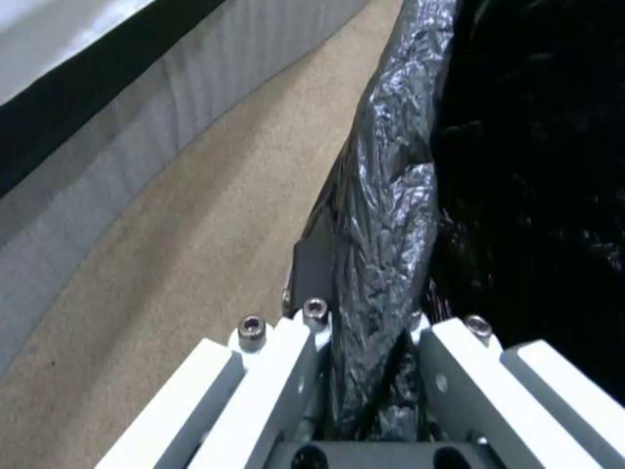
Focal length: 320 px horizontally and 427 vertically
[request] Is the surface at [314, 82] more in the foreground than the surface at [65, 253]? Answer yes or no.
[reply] no
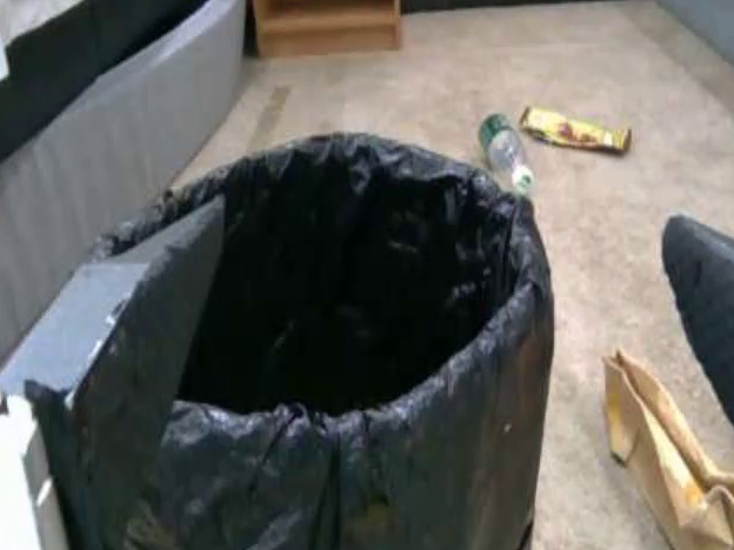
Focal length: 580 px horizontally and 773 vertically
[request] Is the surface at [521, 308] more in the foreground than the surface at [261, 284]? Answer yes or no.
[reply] yes
